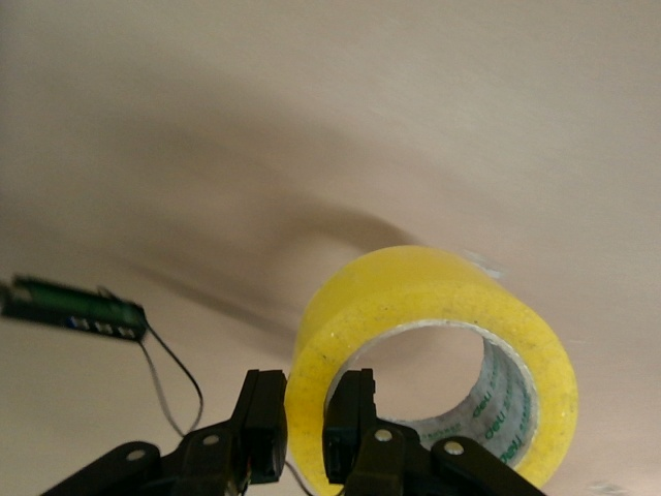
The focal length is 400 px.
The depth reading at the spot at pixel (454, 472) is 9.0 centimetres.
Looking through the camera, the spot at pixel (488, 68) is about 21.7 centimetres away.
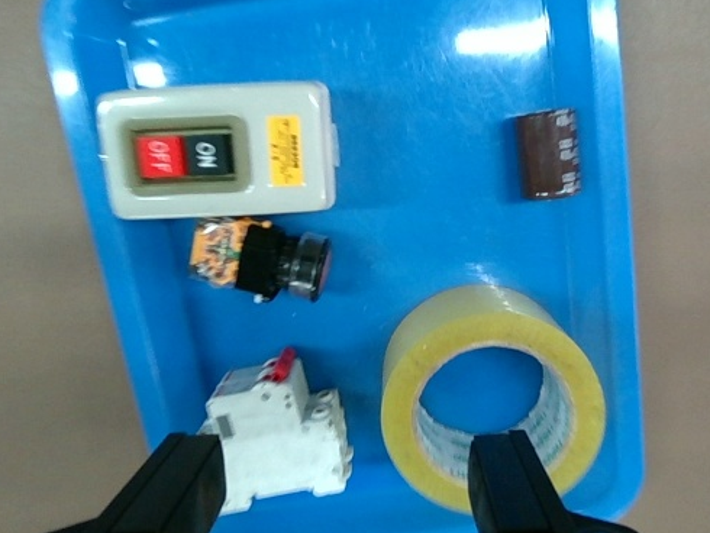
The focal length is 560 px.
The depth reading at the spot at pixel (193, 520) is 12.2 centimetres.
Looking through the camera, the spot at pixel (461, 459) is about 30.6 centimetres away.
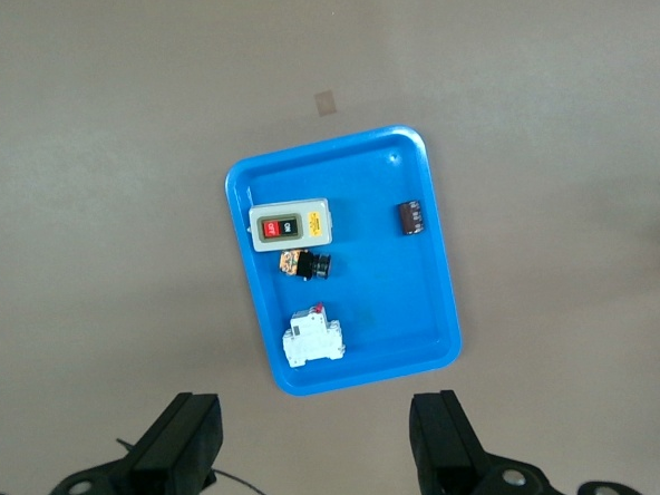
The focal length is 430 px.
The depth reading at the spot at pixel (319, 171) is 58.4 centimetres.
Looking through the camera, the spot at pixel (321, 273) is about 57.5 centimetres away.
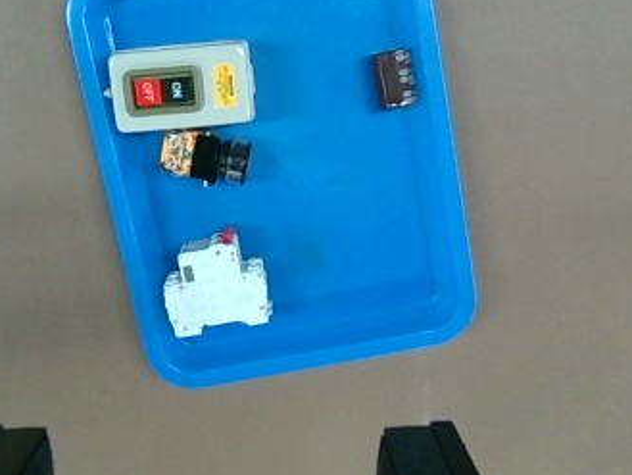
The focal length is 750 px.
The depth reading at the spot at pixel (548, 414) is 66.0 centimetres.
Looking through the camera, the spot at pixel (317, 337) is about 60.9 centimetres away.
